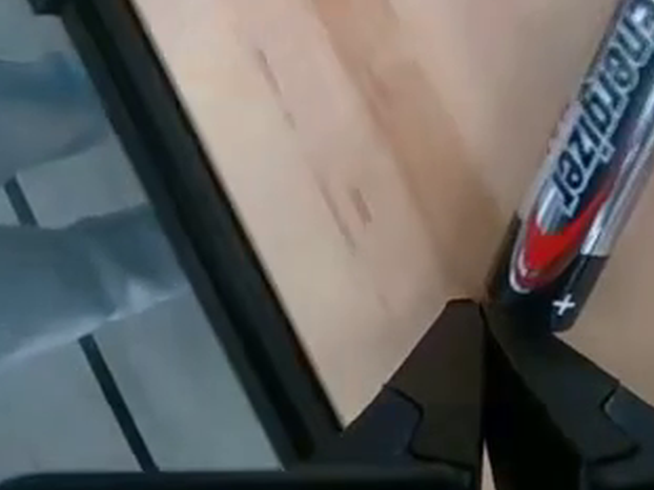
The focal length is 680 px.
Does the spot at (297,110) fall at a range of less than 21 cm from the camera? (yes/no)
yes

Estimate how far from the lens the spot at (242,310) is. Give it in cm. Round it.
13 cm or so.

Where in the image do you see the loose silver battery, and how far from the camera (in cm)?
(612,148), 8 cm

